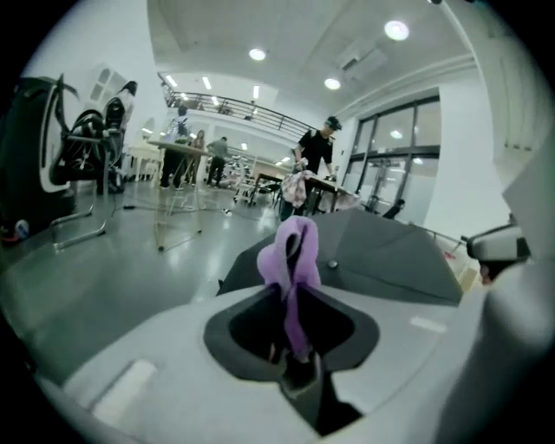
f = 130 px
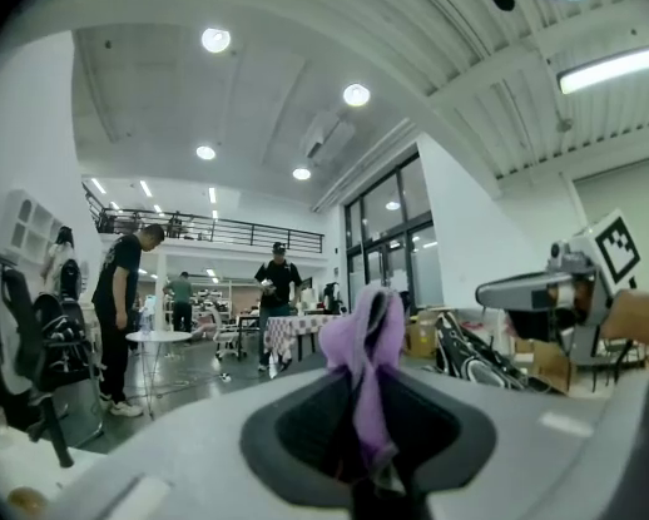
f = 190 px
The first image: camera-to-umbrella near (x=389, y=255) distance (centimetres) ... 26.7
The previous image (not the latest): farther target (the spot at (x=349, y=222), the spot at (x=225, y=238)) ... spot at (x=225, y=238)
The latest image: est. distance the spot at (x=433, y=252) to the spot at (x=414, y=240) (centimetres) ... 59.9
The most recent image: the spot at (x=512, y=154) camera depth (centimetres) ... 157.4
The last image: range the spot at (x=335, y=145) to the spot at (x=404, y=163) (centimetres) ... 188.3
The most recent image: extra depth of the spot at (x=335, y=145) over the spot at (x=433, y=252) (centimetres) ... 108.9
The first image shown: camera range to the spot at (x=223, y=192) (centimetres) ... 343.8
